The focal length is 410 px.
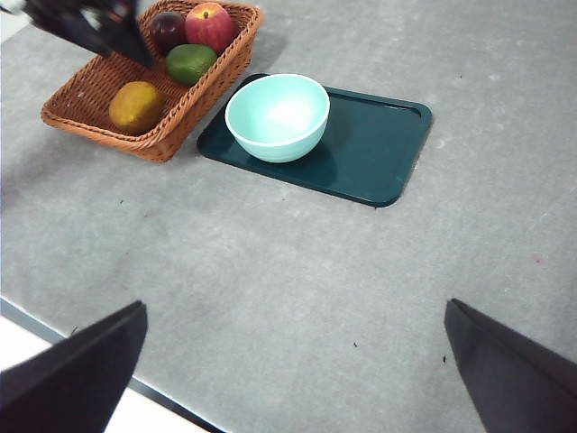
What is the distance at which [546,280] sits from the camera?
0.368 m

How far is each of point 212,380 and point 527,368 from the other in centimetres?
31.9

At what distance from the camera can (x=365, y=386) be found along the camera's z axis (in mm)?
338

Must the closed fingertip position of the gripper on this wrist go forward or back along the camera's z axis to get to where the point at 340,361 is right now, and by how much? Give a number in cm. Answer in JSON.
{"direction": "forward", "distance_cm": 22.9}

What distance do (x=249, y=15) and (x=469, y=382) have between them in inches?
23.13

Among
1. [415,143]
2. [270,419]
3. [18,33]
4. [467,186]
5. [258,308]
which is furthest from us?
[18,33]

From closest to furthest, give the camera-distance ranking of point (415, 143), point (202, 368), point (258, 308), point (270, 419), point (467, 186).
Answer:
point (270, 419)
point (202, 368)
point (258, 308)
point (467, 186)
point (415, 143)

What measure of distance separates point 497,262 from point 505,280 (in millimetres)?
18

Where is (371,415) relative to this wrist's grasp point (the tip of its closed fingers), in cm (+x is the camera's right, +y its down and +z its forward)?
(5.9, 13.0, 20.2)

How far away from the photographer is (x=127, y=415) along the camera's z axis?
1.146 feet

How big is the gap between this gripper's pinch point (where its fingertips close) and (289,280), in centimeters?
28.2

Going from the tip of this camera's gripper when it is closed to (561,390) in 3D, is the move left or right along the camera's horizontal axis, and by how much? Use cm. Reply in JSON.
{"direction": "right", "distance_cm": 4.8}

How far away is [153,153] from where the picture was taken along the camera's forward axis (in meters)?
0.495

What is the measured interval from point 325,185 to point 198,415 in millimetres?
261

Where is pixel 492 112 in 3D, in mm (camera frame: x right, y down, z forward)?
(237, -124, 494)

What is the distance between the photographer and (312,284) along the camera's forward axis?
396 millimetres

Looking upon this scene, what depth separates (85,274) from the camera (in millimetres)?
438

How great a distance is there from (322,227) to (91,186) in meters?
0.300

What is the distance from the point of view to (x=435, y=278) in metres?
0.384

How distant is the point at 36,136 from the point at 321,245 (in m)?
0.453

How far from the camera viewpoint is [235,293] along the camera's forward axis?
40.2 cm

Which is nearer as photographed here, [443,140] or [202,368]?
[202,368]

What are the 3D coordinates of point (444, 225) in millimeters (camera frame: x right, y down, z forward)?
(150, 11, 414)

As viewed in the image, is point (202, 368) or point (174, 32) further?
point (174, 32)

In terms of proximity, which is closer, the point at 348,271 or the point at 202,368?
the point at 202,368

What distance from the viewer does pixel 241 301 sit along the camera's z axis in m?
0.396

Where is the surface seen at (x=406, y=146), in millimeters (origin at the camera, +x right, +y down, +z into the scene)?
(129, -81, 476)
